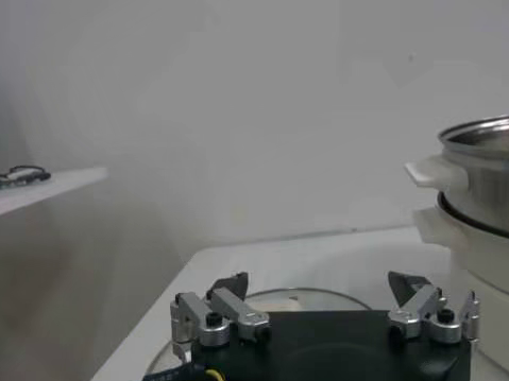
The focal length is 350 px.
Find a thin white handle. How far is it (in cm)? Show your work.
Pixel: (436, 173)
Edges: (408, 172), (465, 172)
Apparent span = 465 - 408 = 57 px
Real span ≈ 5.3 cm
Distance = focal length · real span / apparent span = 350 · 5.3 / 57 = 32.5 cm
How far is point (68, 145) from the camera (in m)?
0.71
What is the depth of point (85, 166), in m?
0.72
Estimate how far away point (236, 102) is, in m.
0.67
